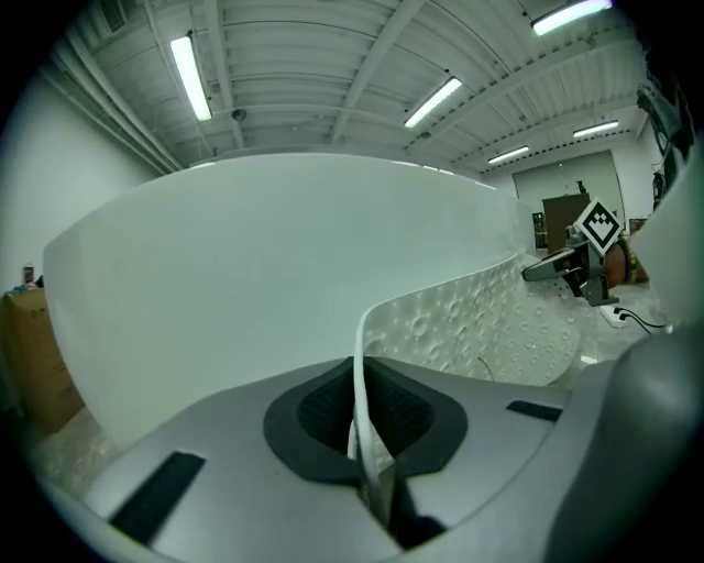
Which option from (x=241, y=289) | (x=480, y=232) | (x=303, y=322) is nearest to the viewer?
(x=241, y=289)

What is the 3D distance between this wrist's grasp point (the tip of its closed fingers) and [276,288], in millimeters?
106

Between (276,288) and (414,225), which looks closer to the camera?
(276,288)

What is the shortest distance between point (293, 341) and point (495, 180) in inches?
284.92

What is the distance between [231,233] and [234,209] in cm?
2.4

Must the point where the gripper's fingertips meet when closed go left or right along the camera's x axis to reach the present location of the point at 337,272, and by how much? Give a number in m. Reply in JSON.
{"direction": "left", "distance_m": 0.027}

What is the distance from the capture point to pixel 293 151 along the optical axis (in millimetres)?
2476

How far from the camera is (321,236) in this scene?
0.555 ft

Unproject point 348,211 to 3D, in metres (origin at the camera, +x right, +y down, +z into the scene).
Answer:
(-0.008, -0.074, 0.177)

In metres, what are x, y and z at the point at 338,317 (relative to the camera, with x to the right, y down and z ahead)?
(-0.019, 0.045, 0.183)

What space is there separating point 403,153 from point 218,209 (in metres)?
4.49

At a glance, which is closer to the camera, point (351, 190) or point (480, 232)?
point (351, 190)

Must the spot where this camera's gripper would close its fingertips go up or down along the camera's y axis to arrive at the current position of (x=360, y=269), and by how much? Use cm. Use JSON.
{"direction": "up", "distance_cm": 6.2}

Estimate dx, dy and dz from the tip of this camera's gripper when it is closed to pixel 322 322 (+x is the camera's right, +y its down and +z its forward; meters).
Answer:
(-0.043, -0.004, 0.066)

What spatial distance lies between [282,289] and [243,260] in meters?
0.05

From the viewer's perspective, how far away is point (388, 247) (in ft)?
0.66

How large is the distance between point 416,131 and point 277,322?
410.8 centimetres

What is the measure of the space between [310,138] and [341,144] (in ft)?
1.98

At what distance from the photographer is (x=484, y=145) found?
2.87 meters

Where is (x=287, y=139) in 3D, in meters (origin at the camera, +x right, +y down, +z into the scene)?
(-1.199, -2.470, 2.318)

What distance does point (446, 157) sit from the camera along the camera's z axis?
3.65m

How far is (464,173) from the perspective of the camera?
4204 millimetres

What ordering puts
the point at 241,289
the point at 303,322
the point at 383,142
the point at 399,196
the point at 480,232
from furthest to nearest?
the point at 383,142
the point at 480,232
the point at 399,196
the point at 303,322
the point at 241,289

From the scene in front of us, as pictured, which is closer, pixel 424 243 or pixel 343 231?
pixel 343 231

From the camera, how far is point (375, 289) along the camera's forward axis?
198 mm

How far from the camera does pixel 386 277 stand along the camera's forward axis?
7.99 inches

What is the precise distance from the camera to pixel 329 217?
17.0cm
